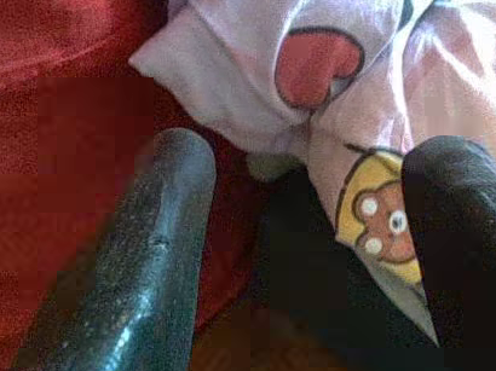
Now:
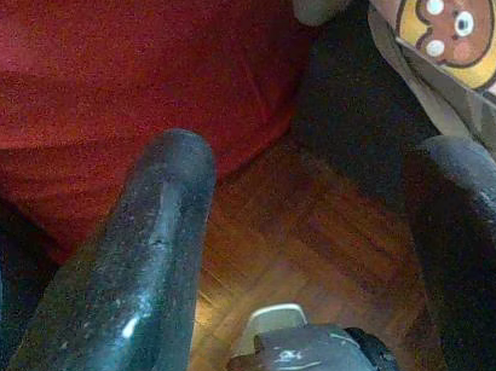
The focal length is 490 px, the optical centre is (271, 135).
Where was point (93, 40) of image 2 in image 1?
[39, 235]
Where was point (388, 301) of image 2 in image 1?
out of view
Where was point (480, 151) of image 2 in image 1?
on the gripper
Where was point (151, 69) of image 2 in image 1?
hidden
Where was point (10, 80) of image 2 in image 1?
out of view
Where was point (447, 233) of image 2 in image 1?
on the gripper
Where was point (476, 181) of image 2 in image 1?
on the gripper
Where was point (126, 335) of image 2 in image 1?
on the gripper
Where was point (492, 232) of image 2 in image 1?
on the gripper
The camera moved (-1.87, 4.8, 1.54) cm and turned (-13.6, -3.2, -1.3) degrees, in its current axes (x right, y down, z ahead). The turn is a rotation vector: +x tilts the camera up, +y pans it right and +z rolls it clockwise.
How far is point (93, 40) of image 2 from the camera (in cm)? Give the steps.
In image 1: (39, 235)
Lens distortion: small
Corrected for the turn = (39, 235) rotated by (13.6, 3.2, 1.3) degrees = (75, 112)
Parallax in y = 112 - 40 = 72 px
Pixels from centre = 112 - 135 = -23 px
Depth = (focal length * move down - pixels from centre * move ahead) / parallax = (490 * 4.8 - (-23) * 1.54) / 72 = (2352 - (-35.42)) / 72 = 2387.42 / 72 = 33.2 cm
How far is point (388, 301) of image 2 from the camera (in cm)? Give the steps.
In image 1: out of view, so can't triangulate
Estimated depth: about 59.5 cm
